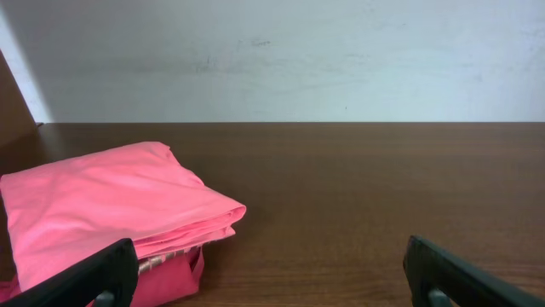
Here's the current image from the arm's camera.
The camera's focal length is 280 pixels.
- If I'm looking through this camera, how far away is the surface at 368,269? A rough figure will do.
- 11 inches
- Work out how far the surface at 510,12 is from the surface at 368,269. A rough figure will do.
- 22 inches
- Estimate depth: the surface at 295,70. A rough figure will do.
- 23 inches
